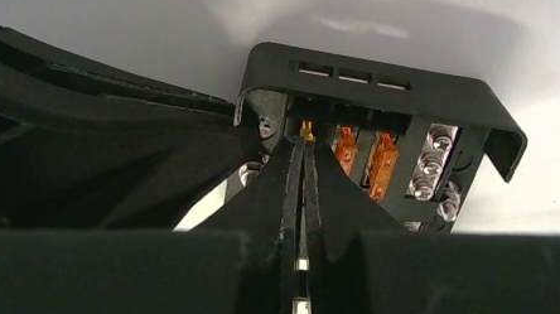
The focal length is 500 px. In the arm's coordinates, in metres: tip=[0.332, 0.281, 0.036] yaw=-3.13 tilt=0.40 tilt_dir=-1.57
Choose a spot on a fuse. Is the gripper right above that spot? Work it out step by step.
Fuse: pixel (386, 154)
Where the gripper would land: (296, 99)
Error right in the image ≈ 0.027 m
Error up in the image ≈ -0.001 m
Image right, in the arm's axes = (cos(yaw), sin(yaw)) = (cos(-3.13), sin(-3.13)) = (-1.000, -0.012)
Image up, in the arm's axes = (-sin(yaw), cos(yaw)) = (0.012, -1.000)
Move = error right × image right + error up × image up = 0.027 × (-1.000, -0.012) + (-0.001) × (0.012, -1.000) = (-0.027, 0.001) m
Goal = tip + move = (0.332, 0.281) + (-0.027, 0.001) = (0.305, 0.282) m
Length of the move = √((-0.027)² + 0.001²) = 0.027 m
Lined up (within 0.02 m)? 0.027 ≥ 0.02, so no
